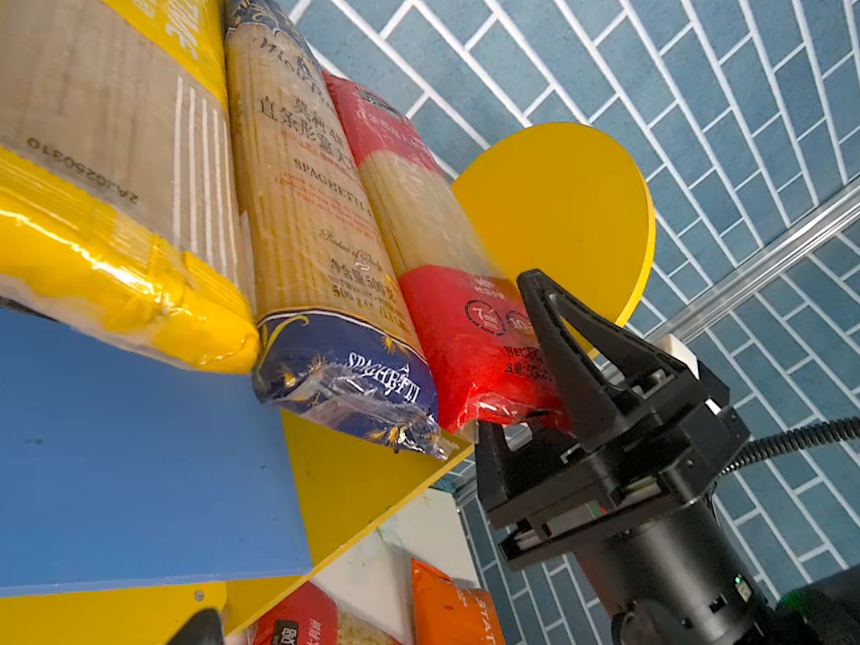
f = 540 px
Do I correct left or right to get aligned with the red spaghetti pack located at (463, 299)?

right

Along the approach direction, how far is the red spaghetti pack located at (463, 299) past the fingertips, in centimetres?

15.3

